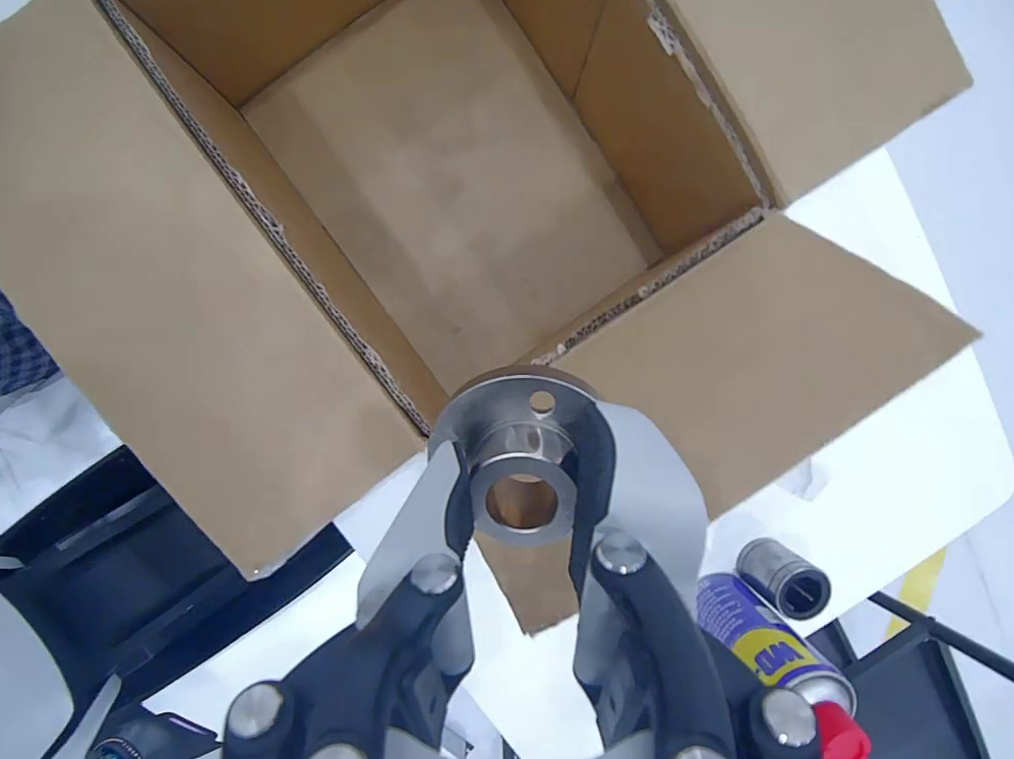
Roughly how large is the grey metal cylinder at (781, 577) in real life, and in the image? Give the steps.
Real span ≈ 8.6 cm
Edge pixels: (743, 549), (824, 609)
Apparent span = √((824 − 743)² + (609 − 549)²) = 101 px
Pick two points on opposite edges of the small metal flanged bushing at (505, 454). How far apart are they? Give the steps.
Real span ≈ 4.6 cm
Edge pixels: (490, 535), (522, 369)
Apparent span = √((522 − 490)² + (535 − 369)²) = 169 px
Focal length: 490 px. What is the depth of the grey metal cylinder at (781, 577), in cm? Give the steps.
Depth = focal length × real span ÷ apparent span = 490 × 8.6 ÷ 101 = 41.7 cm
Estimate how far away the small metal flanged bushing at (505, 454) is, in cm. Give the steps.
Depth = focal length × real span ÷ apparent span = 490 × 4.6 ÷ 169 = 13.3 cm
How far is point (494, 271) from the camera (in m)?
0.40
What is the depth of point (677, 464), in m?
0.10
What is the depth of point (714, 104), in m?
0.25
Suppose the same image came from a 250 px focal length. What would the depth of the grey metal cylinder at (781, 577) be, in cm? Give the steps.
Depth = focal length × real span ÷ apparent span = 250 × 8.6 ÷ 101 = 21.3 cm
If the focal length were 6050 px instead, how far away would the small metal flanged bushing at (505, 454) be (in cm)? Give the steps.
Depth = focal length × real span ÷ apparent span = 6050 × 4.6 ÷ 169 = 164.7 cm
